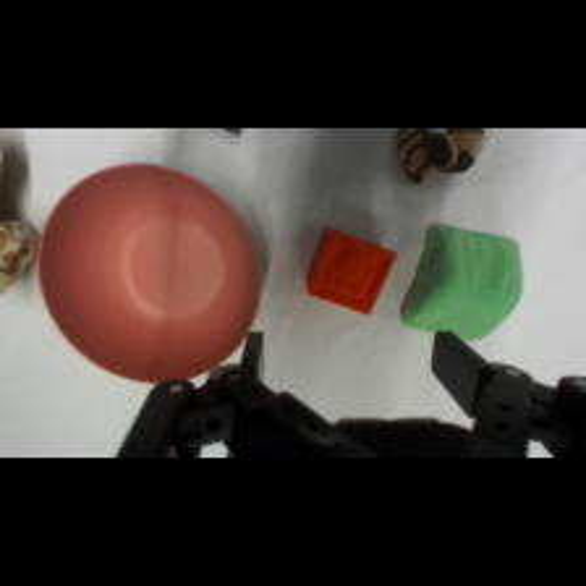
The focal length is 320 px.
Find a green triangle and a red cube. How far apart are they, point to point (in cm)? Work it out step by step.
Green triangle: at (464, 281), depth ≈ 25.4 cm
Red cube: at (351, 270), depth ≈ 25.6 cm
Difference across the image ≈ 9.0 cm
Depth difference = 25.6 − 25.4 = 0.2 cm
Total distance = √(difference across the image² + depth difference²) = √(9.0² + 0.2²) = 9.0 cm
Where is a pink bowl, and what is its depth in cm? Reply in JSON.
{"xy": [147, 273], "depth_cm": 30.5}
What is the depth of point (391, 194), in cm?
28.7
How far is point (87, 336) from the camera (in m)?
0.28
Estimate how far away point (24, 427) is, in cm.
35.4
